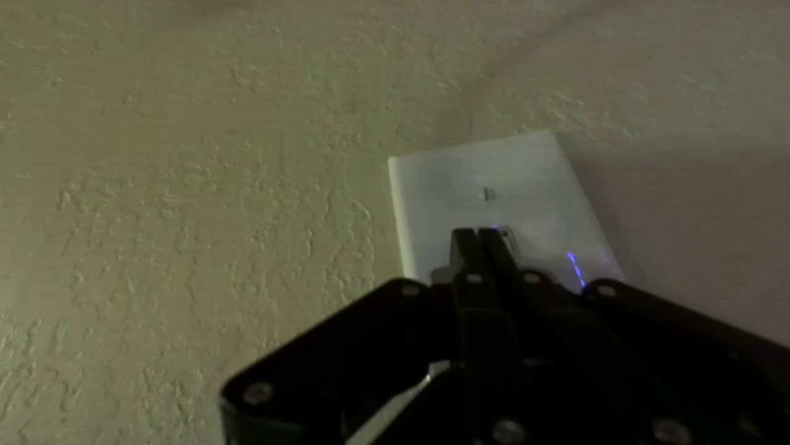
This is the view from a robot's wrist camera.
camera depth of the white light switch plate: 198 mm
